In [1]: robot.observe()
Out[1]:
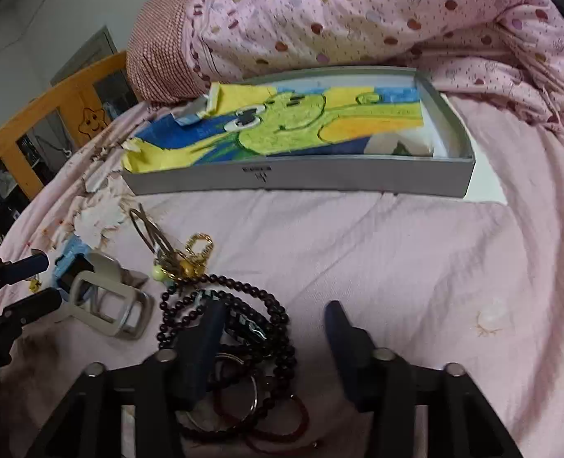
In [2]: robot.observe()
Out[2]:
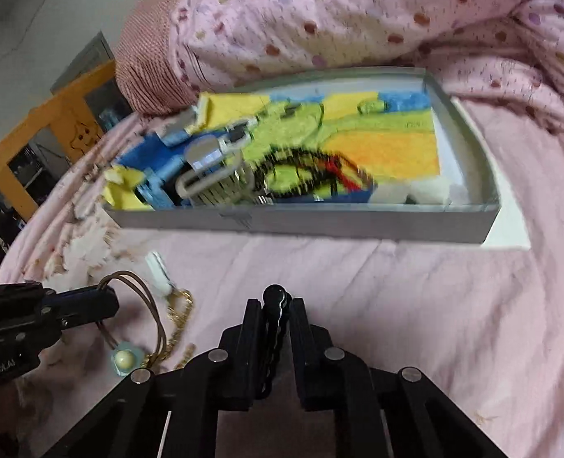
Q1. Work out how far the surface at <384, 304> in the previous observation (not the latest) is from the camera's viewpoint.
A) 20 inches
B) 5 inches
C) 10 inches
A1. B

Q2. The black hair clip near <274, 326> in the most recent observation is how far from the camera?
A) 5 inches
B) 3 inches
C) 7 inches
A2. A

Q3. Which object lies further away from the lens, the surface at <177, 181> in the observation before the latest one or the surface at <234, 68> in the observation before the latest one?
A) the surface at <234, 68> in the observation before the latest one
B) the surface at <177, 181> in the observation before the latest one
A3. A

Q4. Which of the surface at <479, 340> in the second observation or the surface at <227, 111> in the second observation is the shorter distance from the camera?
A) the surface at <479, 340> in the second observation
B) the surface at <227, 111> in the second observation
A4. A

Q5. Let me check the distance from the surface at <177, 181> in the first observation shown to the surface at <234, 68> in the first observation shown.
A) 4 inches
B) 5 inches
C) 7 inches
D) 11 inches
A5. D

